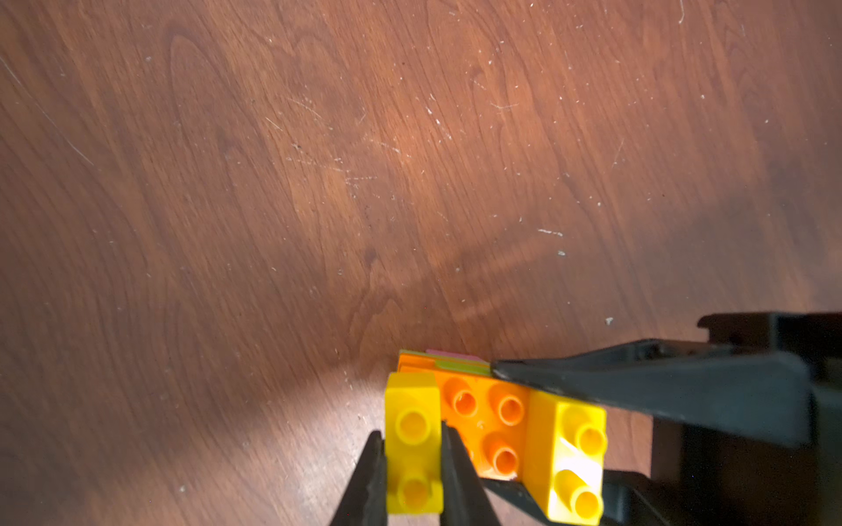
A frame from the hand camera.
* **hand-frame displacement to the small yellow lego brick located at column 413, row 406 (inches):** 0.0 to the left, 0.9 up and 0.3 back
